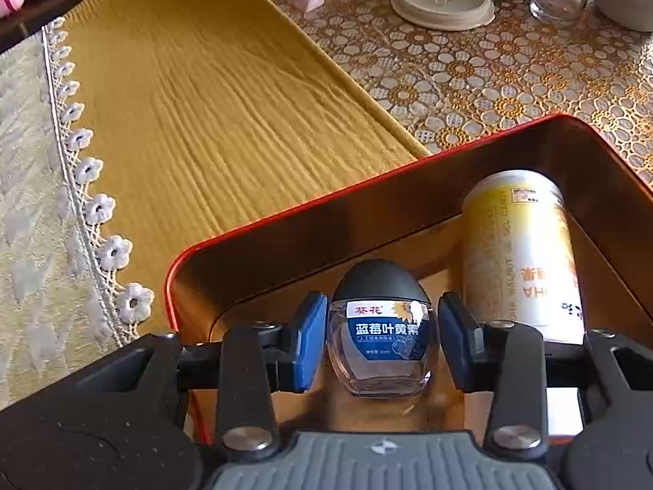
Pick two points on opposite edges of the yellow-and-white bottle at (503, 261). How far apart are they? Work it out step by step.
Real size ≈ 4.3 cm
Opposite edges: (461, 266), (573, 253)
Size in the image = √((573 − 461)² + (266 − 253)²) = 113 px
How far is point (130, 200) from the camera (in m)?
0.233
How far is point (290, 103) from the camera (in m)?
0.278
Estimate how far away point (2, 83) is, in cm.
30.6
